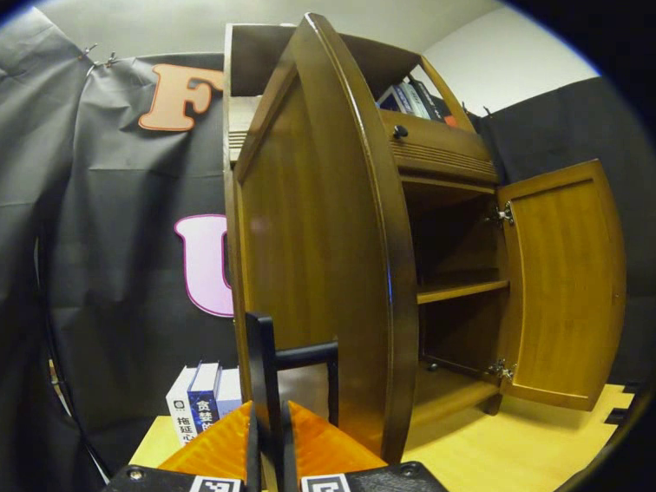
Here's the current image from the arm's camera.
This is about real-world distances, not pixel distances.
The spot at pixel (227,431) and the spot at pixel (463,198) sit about 0.64 metres from each other.
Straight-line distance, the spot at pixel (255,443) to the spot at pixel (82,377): 0.57 metres.
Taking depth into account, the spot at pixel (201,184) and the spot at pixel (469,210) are 0.67 metres apart.
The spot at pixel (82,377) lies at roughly 0.34 metres from the camera.
